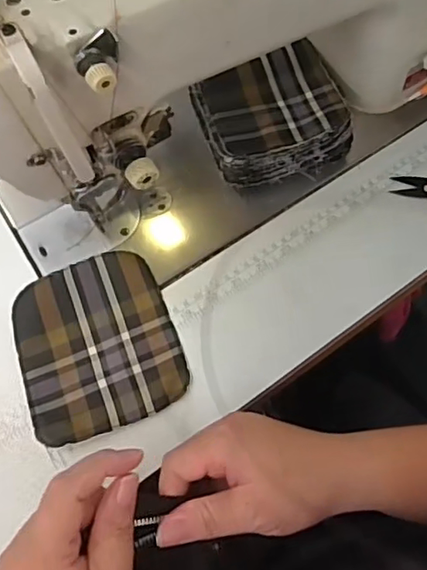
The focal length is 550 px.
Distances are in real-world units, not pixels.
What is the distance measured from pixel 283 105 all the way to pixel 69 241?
0.225m

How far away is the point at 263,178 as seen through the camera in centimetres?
47.2

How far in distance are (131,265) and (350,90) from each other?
262mm

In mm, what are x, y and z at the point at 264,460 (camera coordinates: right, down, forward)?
(33, 105, 346)

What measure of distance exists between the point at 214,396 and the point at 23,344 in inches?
6.21

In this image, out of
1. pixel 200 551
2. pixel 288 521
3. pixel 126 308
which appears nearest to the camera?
pixel 288 521

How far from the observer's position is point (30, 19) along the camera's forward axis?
0.957 feet

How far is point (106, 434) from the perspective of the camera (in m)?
0.430

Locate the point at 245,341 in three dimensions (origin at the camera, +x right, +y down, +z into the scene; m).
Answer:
(0.028, 0.044, 0.450)

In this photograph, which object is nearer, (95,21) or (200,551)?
(95,21)

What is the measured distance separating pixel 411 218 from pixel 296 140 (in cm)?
12.4

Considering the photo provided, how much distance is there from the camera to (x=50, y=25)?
11.51 inches

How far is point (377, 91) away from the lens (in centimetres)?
49.1

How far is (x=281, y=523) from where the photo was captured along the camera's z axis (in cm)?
33.3

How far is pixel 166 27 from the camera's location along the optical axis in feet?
1.028

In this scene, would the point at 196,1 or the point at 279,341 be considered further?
the point at 279,341

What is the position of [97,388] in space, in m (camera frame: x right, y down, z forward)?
(-0.086, 0.076, 0.445)

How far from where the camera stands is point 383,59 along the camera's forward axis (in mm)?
450

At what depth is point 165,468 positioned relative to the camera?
0.356m

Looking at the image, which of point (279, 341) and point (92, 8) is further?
point (279, 341)

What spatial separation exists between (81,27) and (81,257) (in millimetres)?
227

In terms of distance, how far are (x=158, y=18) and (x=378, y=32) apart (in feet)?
0.677

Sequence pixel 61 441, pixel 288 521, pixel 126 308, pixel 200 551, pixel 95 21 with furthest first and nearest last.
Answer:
pixel 126 308, pixel 61 441, pixel 200 551, pixel 288 521, pixel 95 21
